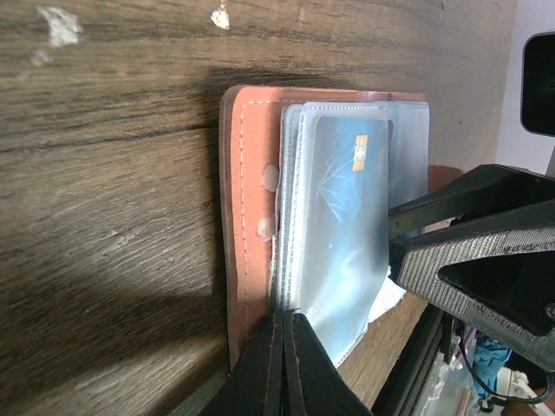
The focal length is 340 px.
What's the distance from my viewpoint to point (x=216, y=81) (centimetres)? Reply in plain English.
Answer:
Measured from the camera, point (x=216, y=81) is 7 cm away.
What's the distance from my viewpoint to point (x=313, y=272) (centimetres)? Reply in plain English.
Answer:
Point (x=313, y=272) has a depth from the camera of 10 cm.
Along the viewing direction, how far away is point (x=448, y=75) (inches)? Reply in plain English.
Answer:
The depth of point (x=448, y=75) is 9 in.
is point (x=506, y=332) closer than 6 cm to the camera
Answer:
no
